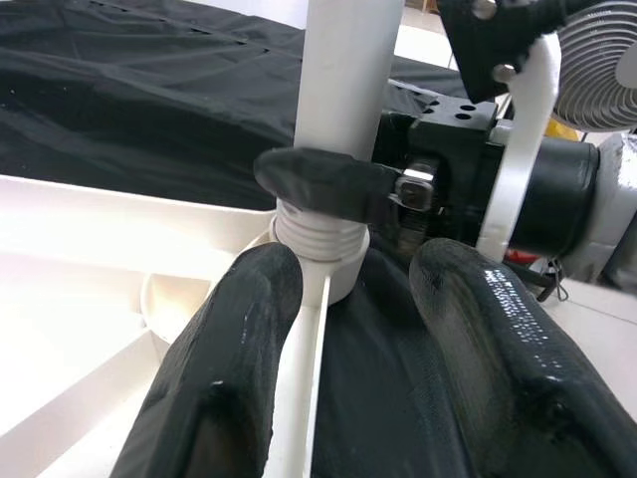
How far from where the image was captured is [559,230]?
0.14 m

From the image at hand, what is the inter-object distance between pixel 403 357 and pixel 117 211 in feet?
0.55

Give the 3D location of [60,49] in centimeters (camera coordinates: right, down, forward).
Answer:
(-26.5, -18.6, 39.7)

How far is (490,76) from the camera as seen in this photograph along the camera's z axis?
0.384 feet

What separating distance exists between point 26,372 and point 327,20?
0.624ft

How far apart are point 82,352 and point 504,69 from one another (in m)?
0.20

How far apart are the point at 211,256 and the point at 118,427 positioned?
0.09 m

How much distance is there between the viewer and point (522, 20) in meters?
0.10

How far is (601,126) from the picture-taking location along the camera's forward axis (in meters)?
0.54

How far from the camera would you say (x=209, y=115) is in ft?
1.01

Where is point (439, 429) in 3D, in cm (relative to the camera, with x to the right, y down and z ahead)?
(5.3, 9.0, 18.8)

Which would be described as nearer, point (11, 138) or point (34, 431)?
point (34, 431)

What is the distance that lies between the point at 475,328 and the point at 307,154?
0.366ft

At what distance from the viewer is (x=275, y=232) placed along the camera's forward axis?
208 mm

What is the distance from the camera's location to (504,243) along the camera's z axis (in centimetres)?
13.6

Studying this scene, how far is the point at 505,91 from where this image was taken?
0.12 metres

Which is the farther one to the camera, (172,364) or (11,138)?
(11,138)

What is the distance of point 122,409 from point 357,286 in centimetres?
13.6

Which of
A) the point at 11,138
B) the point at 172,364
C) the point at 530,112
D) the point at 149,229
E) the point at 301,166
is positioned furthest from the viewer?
the point at 11,138

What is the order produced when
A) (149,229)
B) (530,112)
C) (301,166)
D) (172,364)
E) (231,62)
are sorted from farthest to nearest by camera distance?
(231,62) → (149,229) → (301,166) → (530,112) → (172,364)

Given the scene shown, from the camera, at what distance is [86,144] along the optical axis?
0.29 metres

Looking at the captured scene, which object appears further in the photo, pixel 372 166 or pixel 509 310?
pixel 372 166

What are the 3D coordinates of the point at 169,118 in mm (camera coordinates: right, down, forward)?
(-120, -91, 307)
